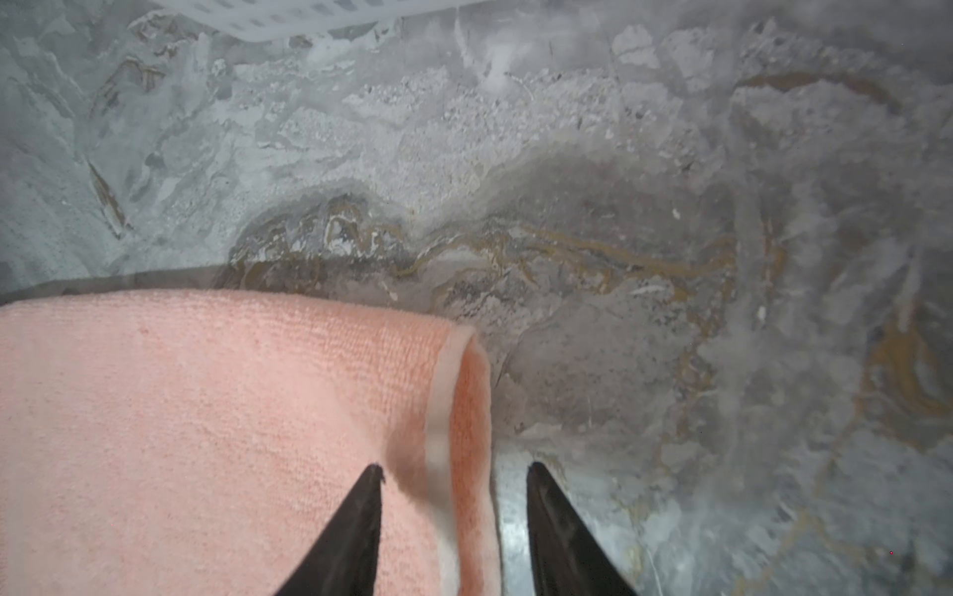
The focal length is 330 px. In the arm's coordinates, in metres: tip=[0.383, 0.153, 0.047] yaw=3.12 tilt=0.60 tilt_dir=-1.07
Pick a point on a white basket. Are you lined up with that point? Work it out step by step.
White basket: at (249, 19)
Going straight down, the gripper lands at: (472, 449)
Gap right in the image ≈ -0.101 m
Gap up in the image ≈ 0.167 m
Image right, in the arm's axes = (cos(yaw), sin(yaw)) = (cos(3.12), sin(3.12)) = (-1.000, 0.022)
Image up, in the arm's axes = (-sin(yaw), cos(yaw)) = (-0.022, -1.000)
Move = gap right · image right + gap up · image up = -0.101 · (-1.000, 0.022) + 0.167 · (-0.022, -1.000) = (0.097, -0.169) m
Goal = tip + move = (0.383, 0.153) + (0.097, -0.169) = (0.480, -0.016) m
Distance to move = √(0.097² + (-0.169)²) = 0.195 m
Lined up (within 0.02 m)? 0.195 ≥ 0.02, so no
